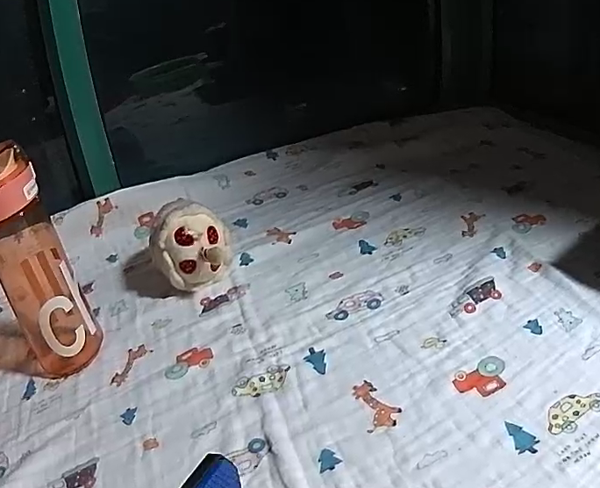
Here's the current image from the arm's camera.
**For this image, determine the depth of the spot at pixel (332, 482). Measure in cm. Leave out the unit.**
32.2

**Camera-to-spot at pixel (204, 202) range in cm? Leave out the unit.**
71.2

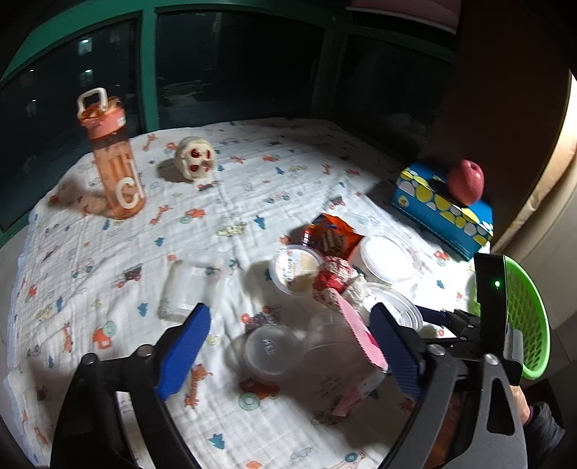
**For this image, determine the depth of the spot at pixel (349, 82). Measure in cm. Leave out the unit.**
63.6

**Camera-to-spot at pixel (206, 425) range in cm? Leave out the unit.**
15.6

